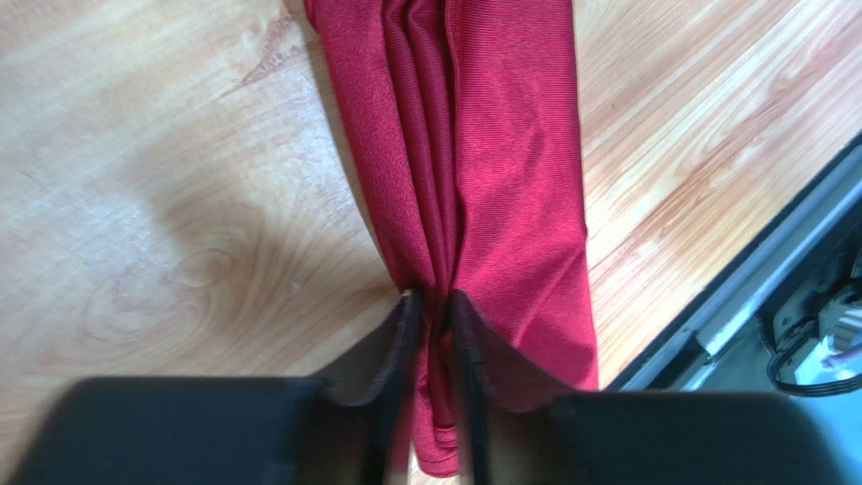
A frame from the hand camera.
fingertips to the cloth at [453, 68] along approach axis: 5.0 cm
side offset from the gripper to the cloth: right: 0.5 cm
